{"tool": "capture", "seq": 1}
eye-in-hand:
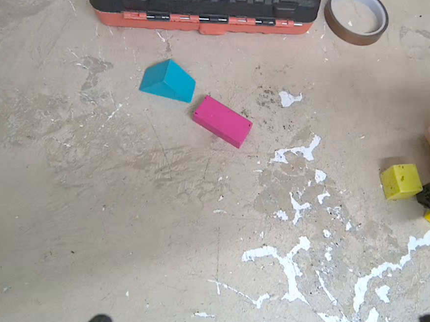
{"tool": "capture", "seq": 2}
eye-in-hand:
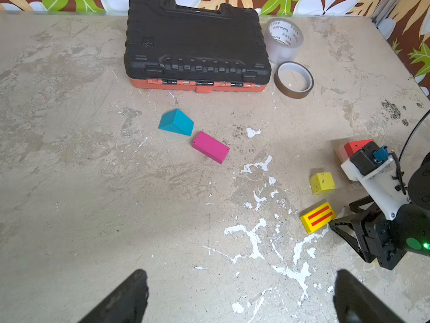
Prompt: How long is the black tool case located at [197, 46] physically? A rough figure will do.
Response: ~26 centimeters

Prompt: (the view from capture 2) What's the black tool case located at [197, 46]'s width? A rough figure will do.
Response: ~17 centimeters

